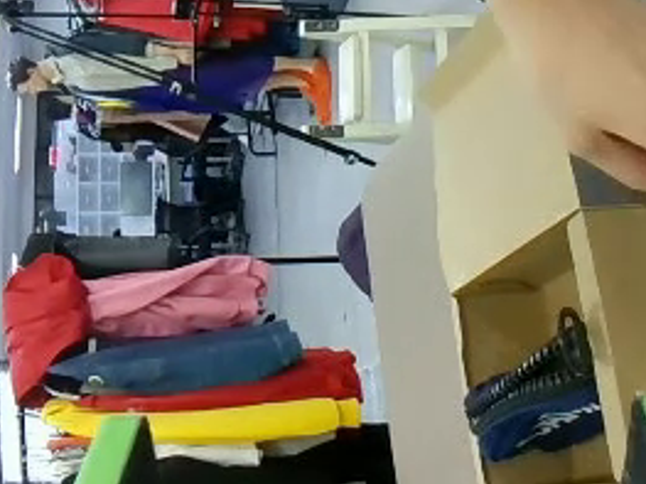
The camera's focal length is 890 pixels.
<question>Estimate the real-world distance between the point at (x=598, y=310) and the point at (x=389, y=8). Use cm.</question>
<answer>The distance is about 332 cm.</answer>
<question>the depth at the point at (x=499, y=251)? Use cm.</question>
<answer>Estimated at 67 cm.</answer>
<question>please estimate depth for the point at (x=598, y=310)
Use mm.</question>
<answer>535 mm or so.</answer>
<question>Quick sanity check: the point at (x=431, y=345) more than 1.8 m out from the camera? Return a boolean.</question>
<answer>False</answer>
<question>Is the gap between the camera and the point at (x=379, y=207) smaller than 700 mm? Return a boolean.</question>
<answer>False</answer>
